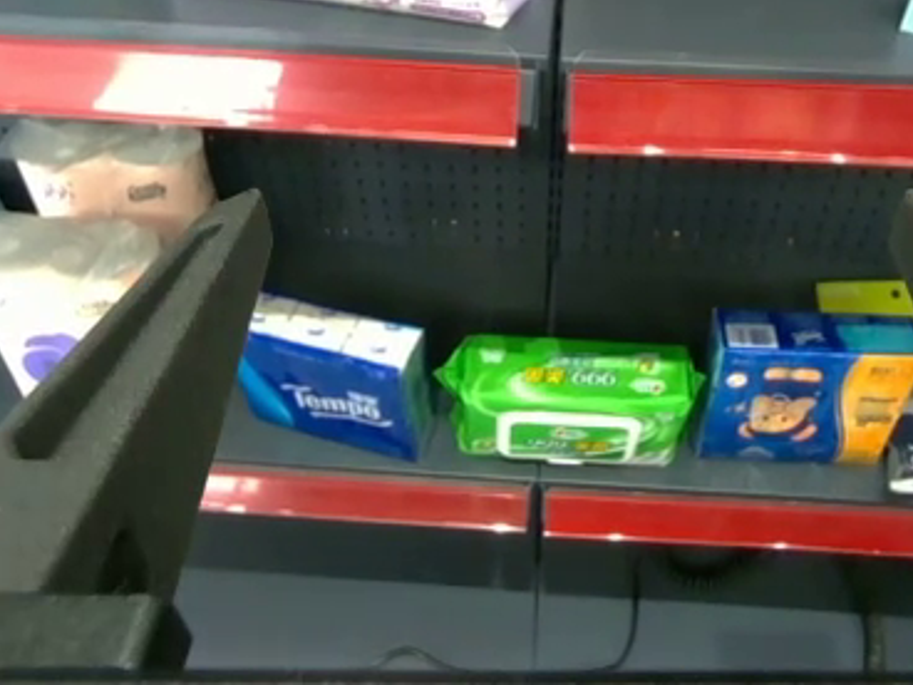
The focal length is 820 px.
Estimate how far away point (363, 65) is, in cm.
39.8
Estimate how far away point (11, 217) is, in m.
0.594
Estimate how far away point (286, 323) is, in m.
0.603
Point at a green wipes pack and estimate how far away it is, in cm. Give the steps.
Location: (566, 400)
Edges: (456, 394), (689, 409)
Span in pixels = √((689 − 456)² + (409 − 394)²) = 233 px
True span ≈ 17.9 cm
Depth = focal length × true span ÷ span in pixels = 820 × 17.9 ÷ 233 = 63.0 cm
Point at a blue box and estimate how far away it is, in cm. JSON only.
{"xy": [331, 363], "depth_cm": 59.2}
